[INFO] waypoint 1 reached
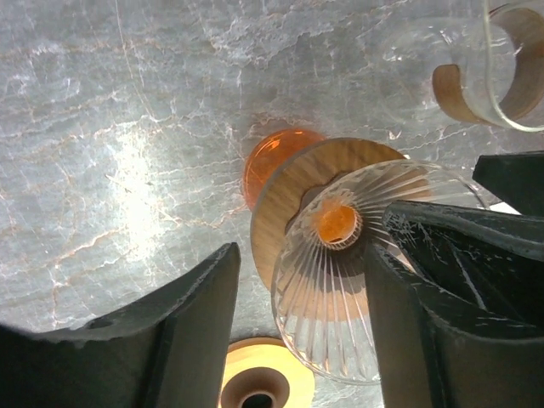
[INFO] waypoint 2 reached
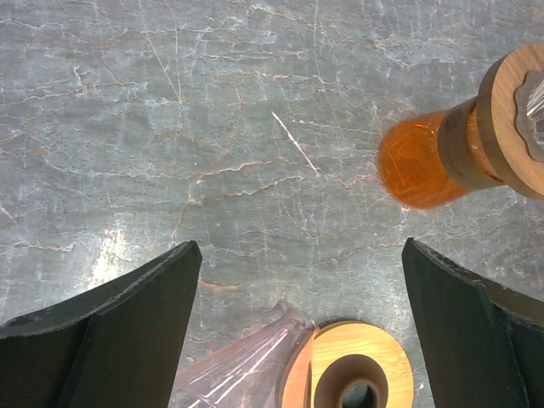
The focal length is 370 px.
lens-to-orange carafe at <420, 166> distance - 29 centimeters
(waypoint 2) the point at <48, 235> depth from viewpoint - 27 centimeters
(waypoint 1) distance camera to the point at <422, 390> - 8 centimeters
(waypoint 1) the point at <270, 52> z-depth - 29 centimeters
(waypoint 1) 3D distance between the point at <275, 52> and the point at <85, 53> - 14 centimeters
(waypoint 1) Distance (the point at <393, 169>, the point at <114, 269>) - 25 centimeters
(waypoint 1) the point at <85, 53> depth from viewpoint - 27 centimeters
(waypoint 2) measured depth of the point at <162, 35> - 30 centimeters
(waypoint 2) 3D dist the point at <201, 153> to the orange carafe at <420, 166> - 18 centimeters
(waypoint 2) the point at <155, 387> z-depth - 11 centimeters
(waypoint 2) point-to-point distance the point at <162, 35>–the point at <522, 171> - 28 centimeters
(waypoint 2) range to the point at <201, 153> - 30 centimeters
